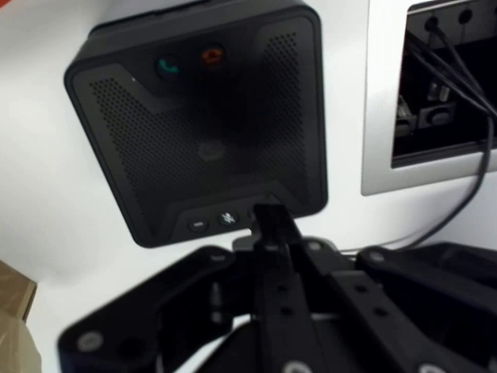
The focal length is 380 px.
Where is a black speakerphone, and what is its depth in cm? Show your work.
Location: (182, 139)
Endpoints: (90, 143), (323, 94)
Apparent size = √((323 - 90)² + (143 - 94)²) = 238 px
Physical size ≈ 11.3 cm
Distance from the camera = focal length · physical size / apparent size = 380 · 11.3 / 238 = 18.0 cm
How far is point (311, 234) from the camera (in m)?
0.33
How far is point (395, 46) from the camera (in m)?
0.24
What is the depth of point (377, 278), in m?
0.11
